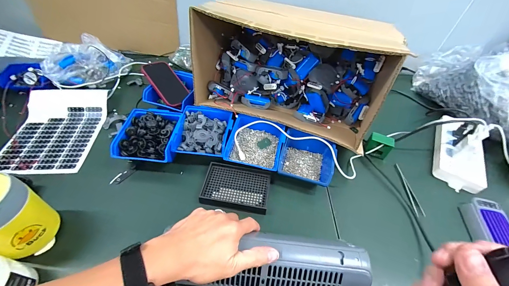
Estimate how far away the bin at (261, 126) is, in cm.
51.8
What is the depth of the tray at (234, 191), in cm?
46.7
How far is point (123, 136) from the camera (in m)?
0.473
